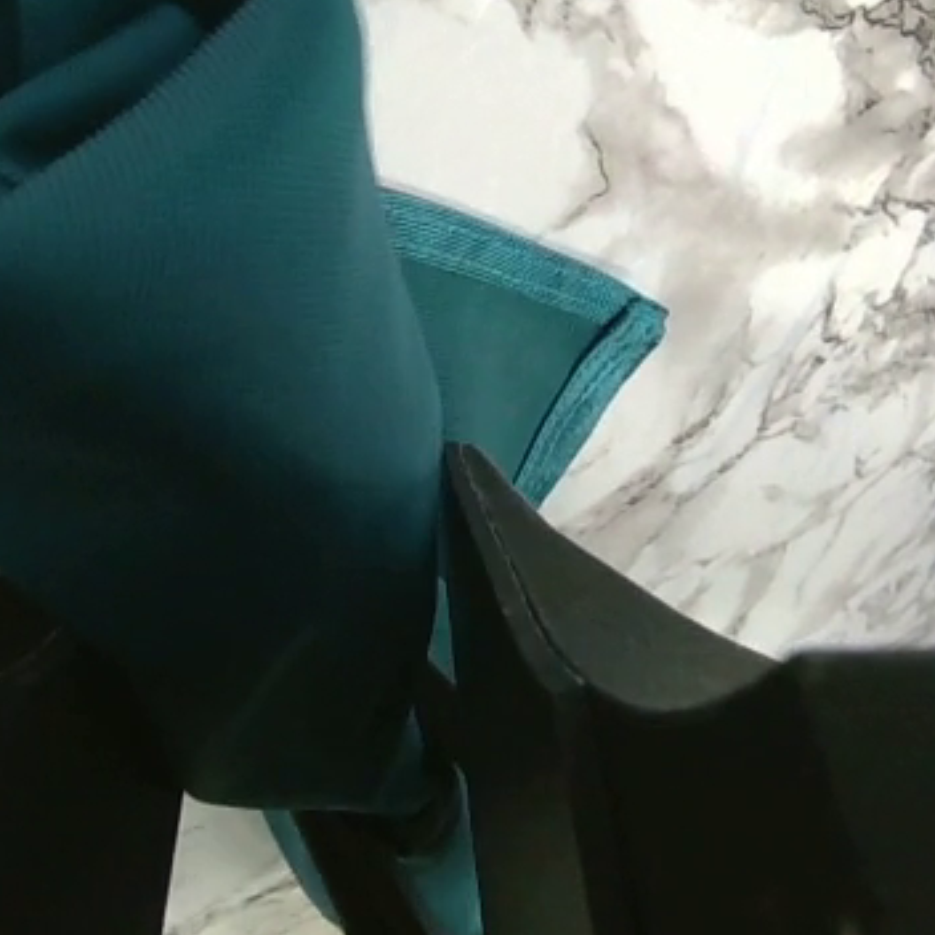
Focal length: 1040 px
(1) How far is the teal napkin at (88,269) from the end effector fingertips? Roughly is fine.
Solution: Approximately 0.08 m.
